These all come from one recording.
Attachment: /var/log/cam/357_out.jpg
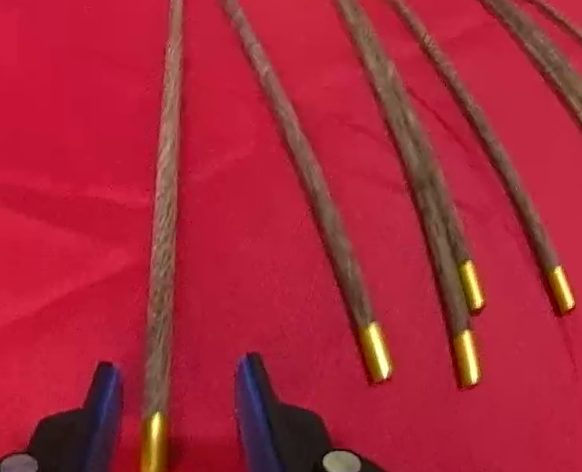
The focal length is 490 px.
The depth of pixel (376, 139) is 189 millimetres.
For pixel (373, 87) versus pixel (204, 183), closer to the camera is pixel (204, 183).
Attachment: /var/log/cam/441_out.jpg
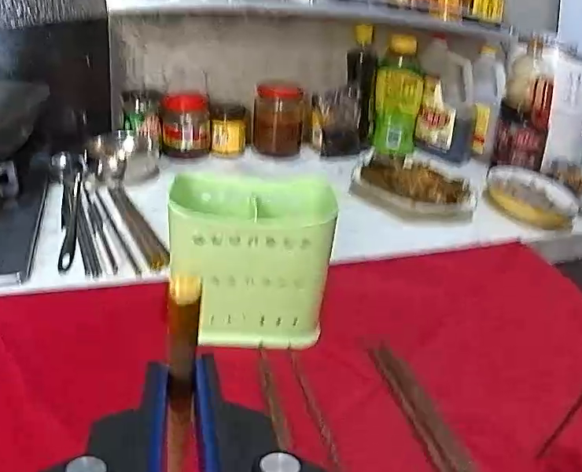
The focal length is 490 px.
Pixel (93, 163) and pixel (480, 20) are 787 millimetres apart.
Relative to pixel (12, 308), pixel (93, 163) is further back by 278 millimetres.
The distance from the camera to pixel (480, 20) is 863 millimetres.
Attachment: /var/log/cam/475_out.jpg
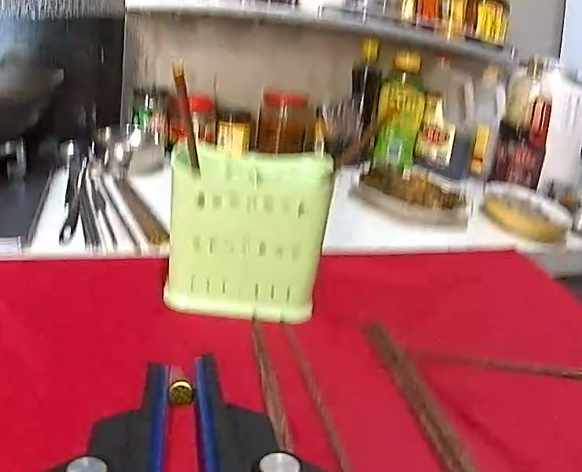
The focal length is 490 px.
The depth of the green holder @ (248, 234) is 413 millimetres.
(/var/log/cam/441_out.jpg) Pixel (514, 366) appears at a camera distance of 447 millimetres.
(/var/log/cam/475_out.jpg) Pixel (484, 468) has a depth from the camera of 314 millimetres.
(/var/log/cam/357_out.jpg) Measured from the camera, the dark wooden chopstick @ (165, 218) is 150 millimetres away.
